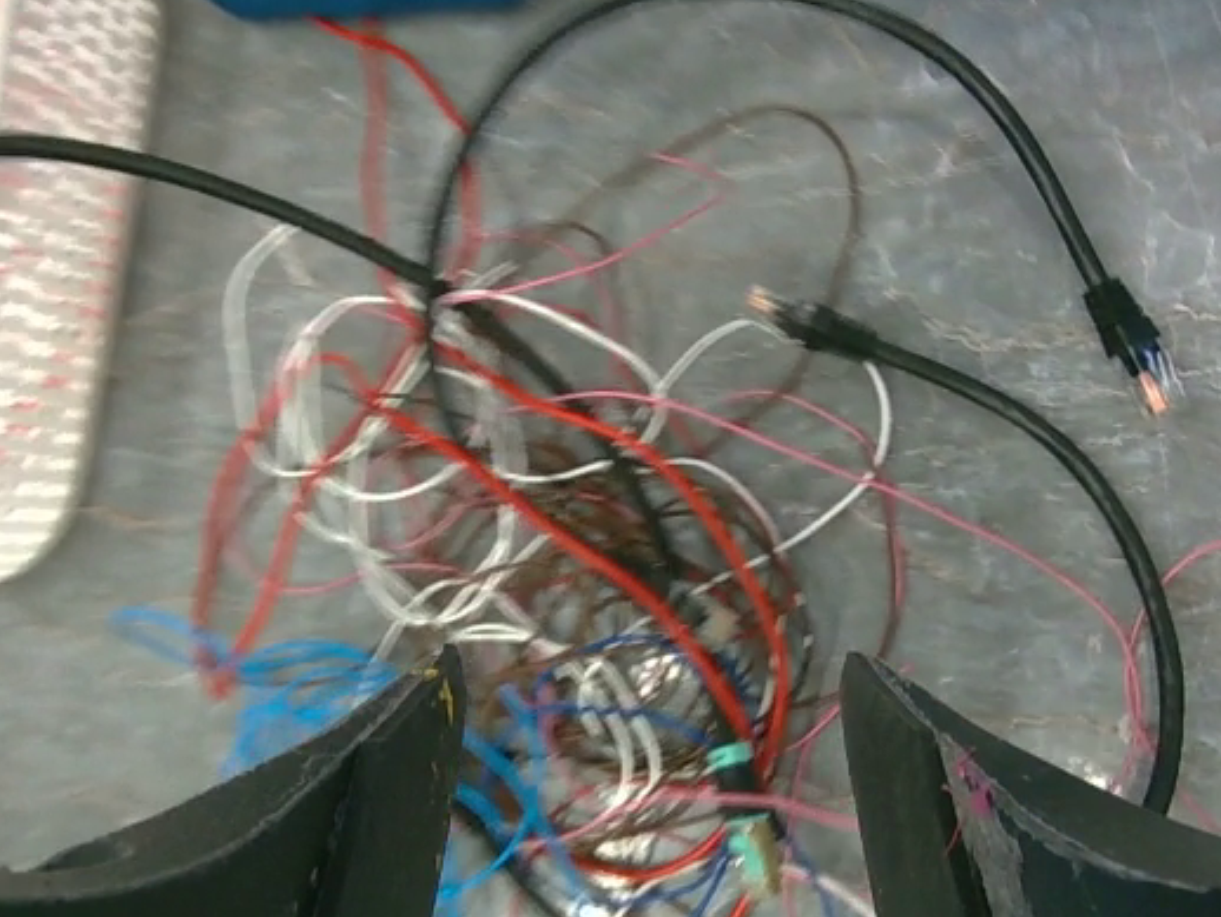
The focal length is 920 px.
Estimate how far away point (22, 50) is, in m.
0.34
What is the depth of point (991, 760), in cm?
9.9
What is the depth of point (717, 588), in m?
0.30
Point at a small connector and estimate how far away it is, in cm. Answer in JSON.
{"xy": [1127, 335], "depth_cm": 27.0}
